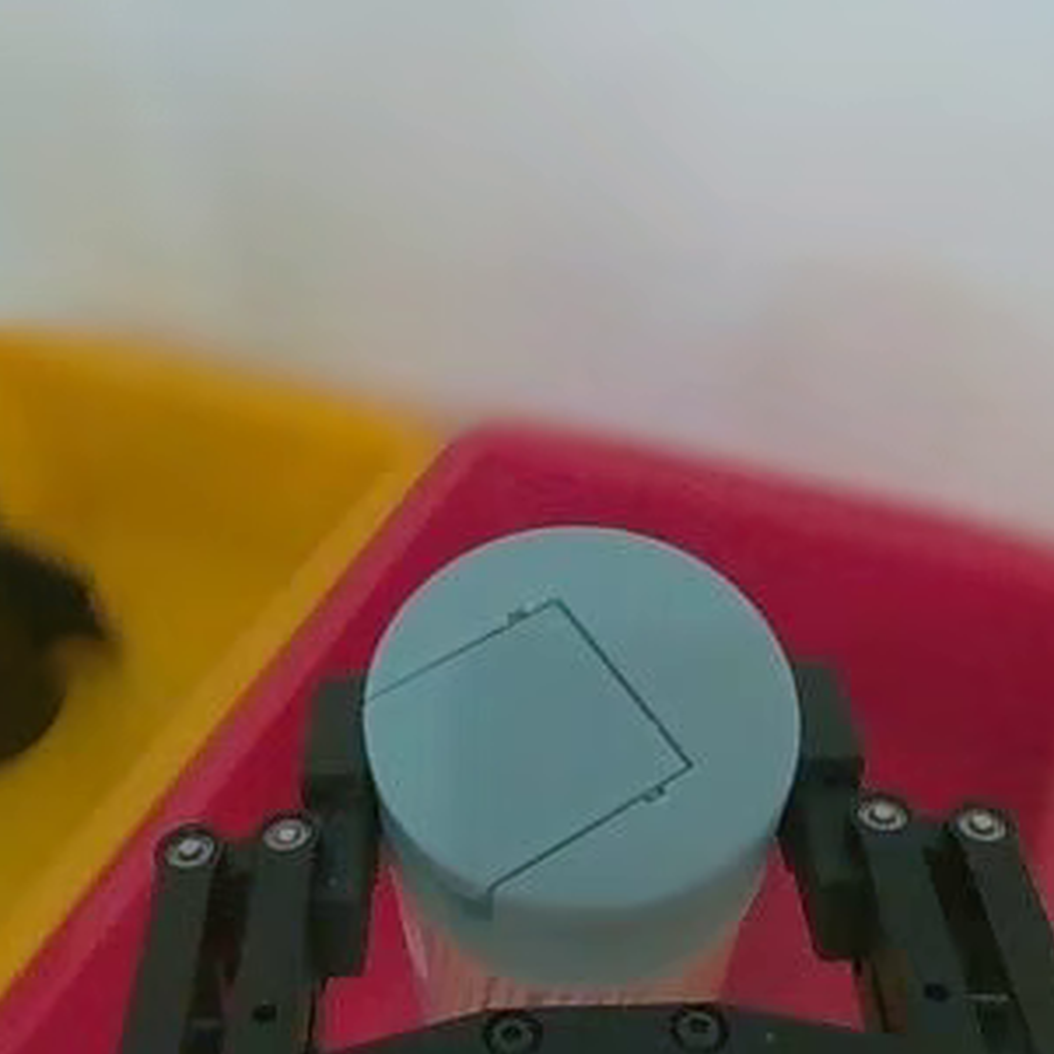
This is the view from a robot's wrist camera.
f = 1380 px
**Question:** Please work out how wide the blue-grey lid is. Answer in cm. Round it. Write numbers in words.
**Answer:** five centimetres

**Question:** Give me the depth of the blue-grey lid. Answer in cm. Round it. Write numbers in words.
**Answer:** sixteen centimetres

